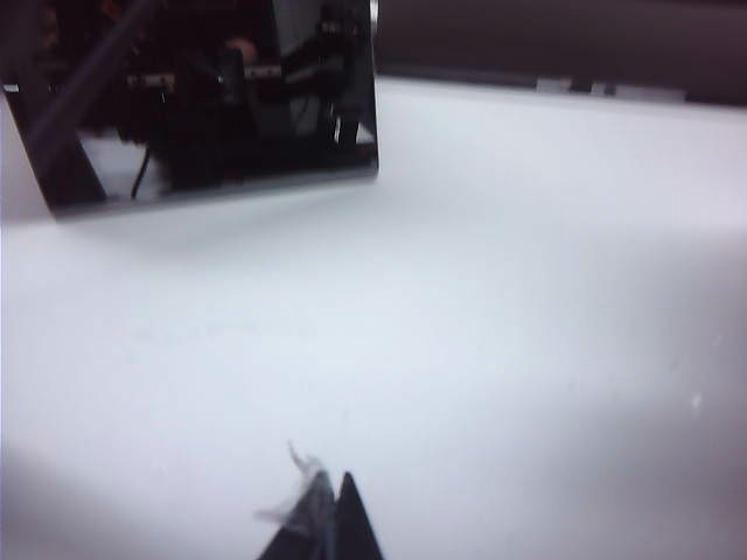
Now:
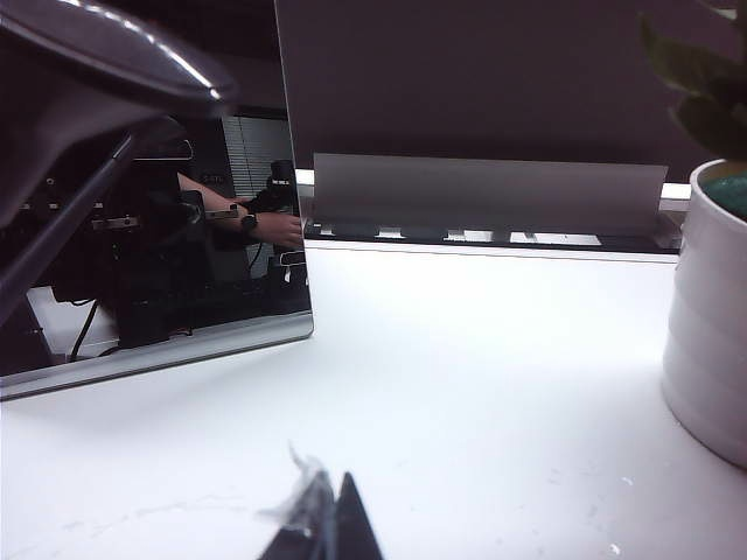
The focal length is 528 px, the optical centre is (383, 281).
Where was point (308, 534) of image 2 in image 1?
on the gripper
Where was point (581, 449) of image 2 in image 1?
[666, 308]
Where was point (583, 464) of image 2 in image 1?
[666, 323]
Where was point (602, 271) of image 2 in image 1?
[704, 126]
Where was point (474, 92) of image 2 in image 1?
out of view
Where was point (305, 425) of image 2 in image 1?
[371, 264]
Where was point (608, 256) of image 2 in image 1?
[712, 110]
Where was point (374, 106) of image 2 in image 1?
out of view
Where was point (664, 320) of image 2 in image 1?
out of view
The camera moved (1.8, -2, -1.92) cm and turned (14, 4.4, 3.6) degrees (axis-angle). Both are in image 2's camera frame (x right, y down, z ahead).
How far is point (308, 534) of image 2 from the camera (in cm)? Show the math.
Same point in image 1: it moves with the camera, so can't triangulate
Depth by eye ≈ 8.0 cm
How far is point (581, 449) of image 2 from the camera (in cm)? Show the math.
Same point in image 1: (666, 308)
Lens distortion: small
With the camera's turn undone = (666, 308) rotated by (-14, -4.4, -3.6) degrees = (631, 421)
Shift in x = 631 − 581 = 50 px
Pixels from centre = 631 − 383 = 248 px
Depth = (focal length × move right − pixels from centre × move ahead) ÷ shift = (528 × 1.8 − 248 × (-1.92)) ÷ 50 = (950.4 − (-476.16)) ÷ 50 = 1426.56 ÷ 50 = 28.5 cm
